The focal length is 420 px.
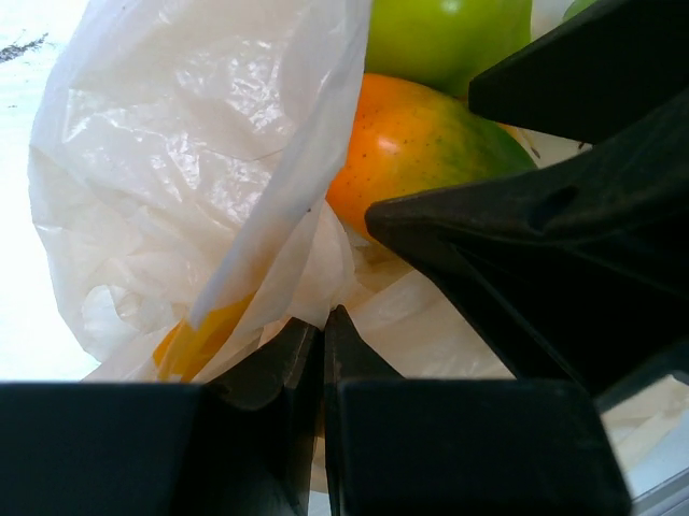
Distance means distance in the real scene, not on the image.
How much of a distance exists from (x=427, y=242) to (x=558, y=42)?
0.234 feet

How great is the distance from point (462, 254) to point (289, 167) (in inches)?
2.08

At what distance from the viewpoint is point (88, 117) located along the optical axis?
5.44 inches

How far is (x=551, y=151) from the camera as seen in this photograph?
213 millimetres

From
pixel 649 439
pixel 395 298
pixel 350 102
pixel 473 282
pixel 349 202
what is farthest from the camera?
pixel 649 439

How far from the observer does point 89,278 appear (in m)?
0.151

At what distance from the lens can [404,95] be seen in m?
0.143

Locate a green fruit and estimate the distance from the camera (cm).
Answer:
(447, 37), 14.0 cm

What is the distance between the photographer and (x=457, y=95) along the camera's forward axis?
160mm

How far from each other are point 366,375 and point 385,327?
0.275 feet

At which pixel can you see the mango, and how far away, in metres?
(420,141), 0.137 metres

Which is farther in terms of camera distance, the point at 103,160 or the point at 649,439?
the point at 649,439

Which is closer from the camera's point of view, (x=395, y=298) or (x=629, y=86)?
(x=629, y=86)

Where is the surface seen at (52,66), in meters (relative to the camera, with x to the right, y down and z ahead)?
(-0.113, -0.078, 0.163)

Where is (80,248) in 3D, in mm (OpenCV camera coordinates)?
(-94, -6, 150)

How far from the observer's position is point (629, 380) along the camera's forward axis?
75 mm

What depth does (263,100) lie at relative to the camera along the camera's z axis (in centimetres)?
13.5

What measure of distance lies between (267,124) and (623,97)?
0.349ft

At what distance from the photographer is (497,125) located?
156 mm
